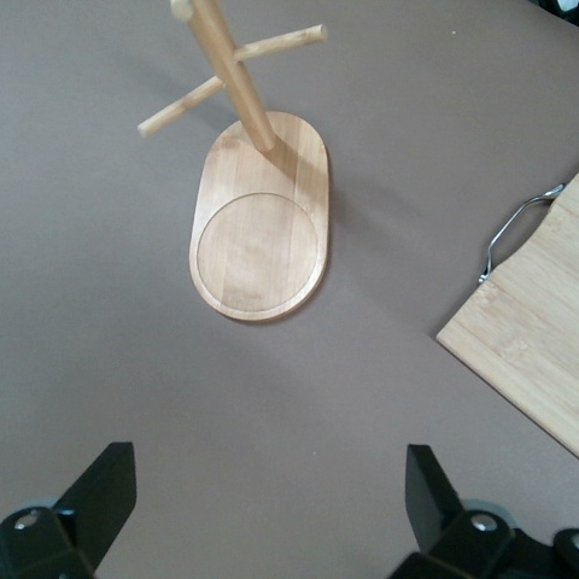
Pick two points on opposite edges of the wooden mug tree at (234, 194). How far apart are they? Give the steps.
Physical size ≈ 23.1 cm
Edge pixels: (234, 41), (234, 317)
Size in the image = 317 - 41 = 276 px
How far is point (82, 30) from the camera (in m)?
0.580
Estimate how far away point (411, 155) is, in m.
0.452
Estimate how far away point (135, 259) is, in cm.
48.6
